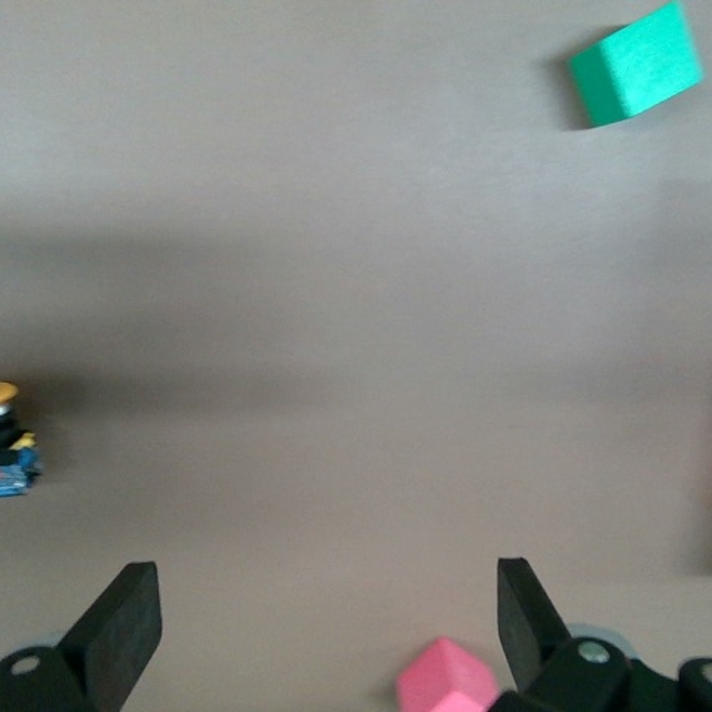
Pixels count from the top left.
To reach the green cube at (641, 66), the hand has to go right.
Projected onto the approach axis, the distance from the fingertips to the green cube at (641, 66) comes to 0.197 meters.
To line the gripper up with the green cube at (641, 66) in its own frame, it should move 0.175 meters to the right and 0.211 meters up.
